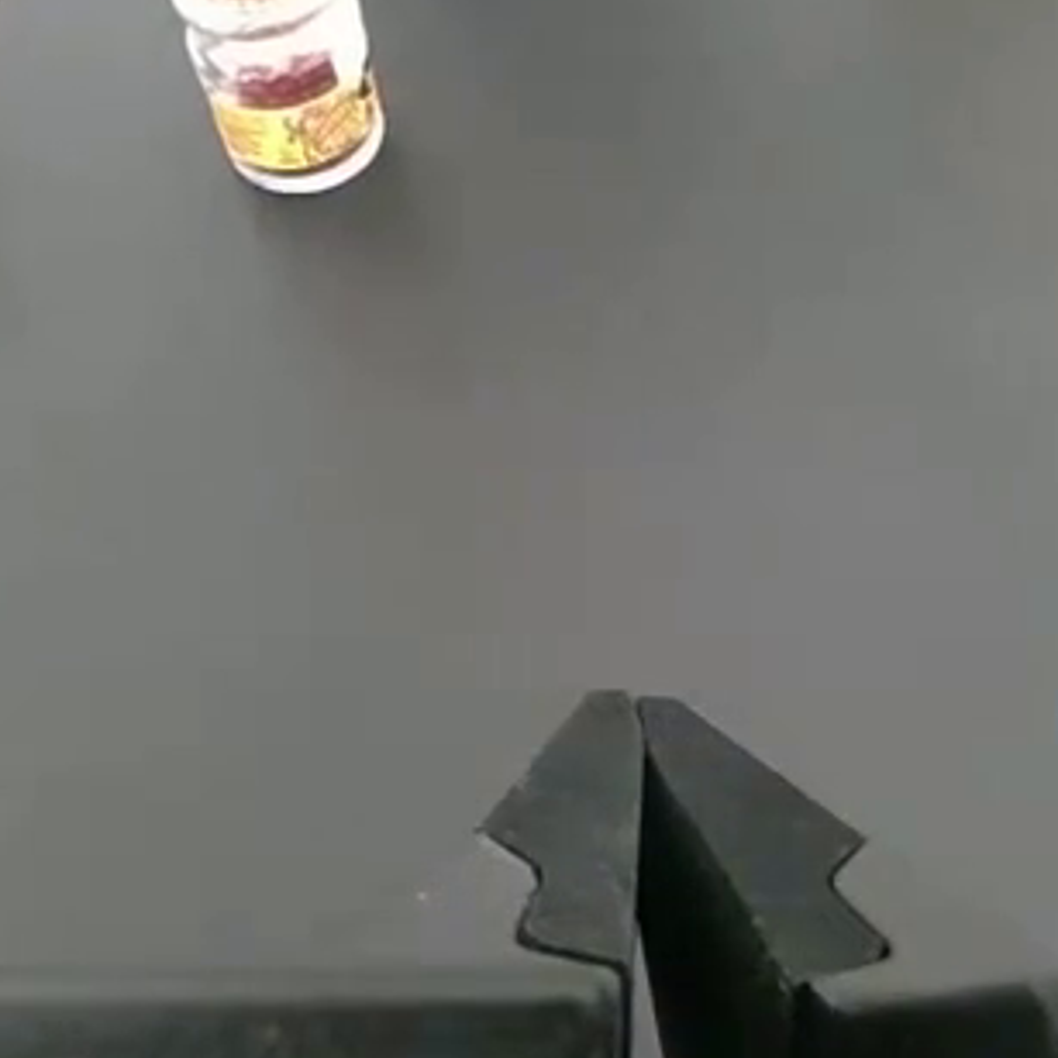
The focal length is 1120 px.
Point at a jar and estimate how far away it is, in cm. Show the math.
Position in the image: (267, 1)
Edge pixels: (198, 71), (359, 21)
Apparent size = √((359 - 198)² + (71 - 21)²) = 169 px
Real size ≈ 3.9 cm
Distance from the camera = focal length · real size / apparent size = 1120 · 3.9 / 169 = 25.8 cm
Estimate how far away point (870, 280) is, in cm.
26.1
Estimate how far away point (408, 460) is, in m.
0.245
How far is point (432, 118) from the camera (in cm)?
29.3
